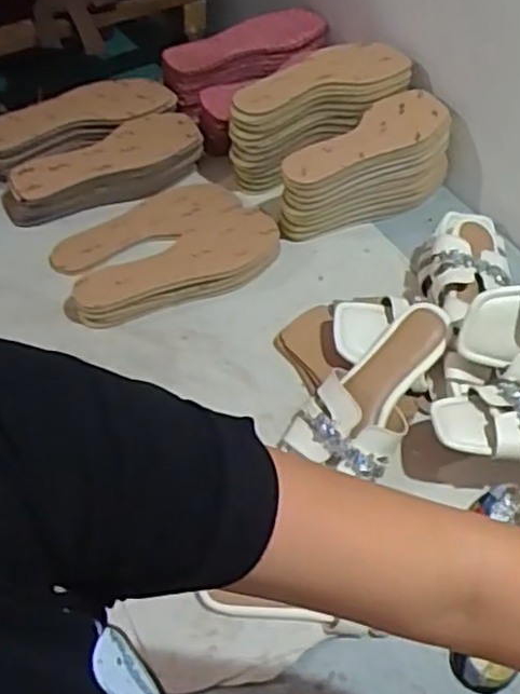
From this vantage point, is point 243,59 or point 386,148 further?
point 243,59

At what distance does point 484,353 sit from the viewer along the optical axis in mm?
672

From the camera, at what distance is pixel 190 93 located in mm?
937

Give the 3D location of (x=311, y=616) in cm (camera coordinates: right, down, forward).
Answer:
(4.2, 21.9, 59.9)

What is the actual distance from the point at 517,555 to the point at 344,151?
0.562m

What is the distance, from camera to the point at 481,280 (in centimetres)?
74.7

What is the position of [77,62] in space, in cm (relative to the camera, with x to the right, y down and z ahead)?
(-32.8, -51.2, 128.2)

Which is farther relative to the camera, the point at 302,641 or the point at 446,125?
the point at 446,125

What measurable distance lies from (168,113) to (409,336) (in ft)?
1.442

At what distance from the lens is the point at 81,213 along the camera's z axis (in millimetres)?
855

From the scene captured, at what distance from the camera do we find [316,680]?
0.577 meters

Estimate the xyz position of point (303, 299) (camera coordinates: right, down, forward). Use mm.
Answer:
(49, -54, 807)

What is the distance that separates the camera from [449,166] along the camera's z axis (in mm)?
902

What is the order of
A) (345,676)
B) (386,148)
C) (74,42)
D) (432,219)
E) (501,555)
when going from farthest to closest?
(74,42), (432,219), (386,148), (345,676), (501,555)

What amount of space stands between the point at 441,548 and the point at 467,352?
390 millimetres

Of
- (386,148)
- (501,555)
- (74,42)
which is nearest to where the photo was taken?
(501,555)

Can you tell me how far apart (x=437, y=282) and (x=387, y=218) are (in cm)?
18.9

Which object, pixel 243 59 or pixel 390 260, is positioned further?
pixel 243 59

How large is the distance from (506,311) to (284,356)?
0.233 m

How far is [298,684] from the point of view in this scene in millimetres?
575

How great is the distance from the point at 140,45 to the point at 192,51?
0.380 m

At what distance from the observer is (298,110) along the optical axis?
0.822 metres

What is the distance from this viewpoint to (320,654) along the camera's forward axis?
1.921 ft
